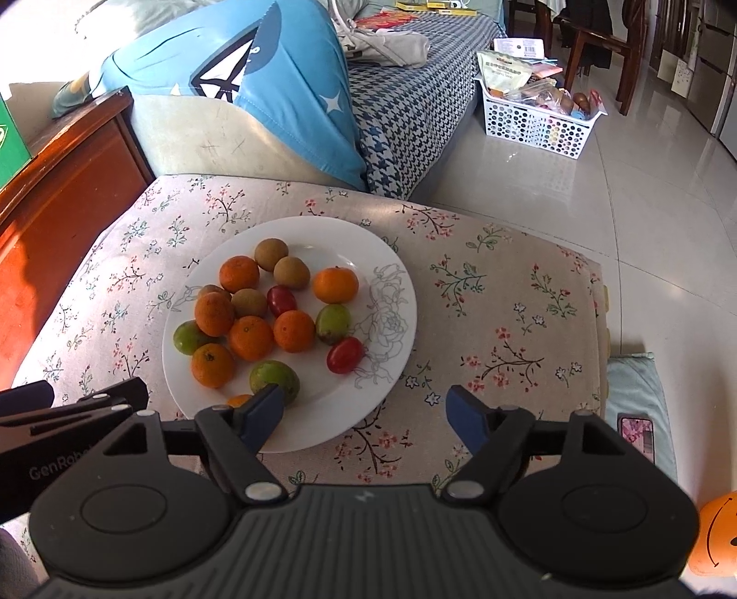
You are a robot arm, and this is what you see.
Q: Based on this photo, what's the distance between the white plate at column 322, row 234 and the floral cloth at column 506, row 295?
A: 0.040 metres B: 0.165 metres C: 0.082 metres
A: B
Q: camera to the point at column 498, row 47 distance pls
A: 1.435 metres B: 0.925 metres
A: B
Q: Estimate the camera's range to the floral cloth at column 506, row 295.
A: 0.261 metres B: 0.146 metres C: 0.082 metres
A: A
